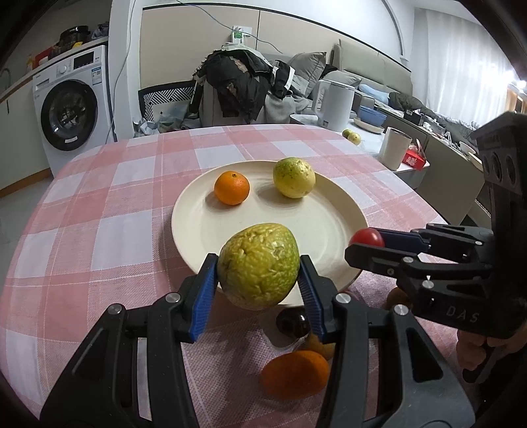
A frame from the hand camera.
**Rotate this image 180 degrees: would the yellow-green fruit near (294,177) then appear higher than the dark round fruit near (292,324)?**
no

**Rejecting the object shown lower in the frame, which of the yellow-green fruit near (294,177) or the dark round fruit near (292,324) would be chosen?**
the yellow-green fruit

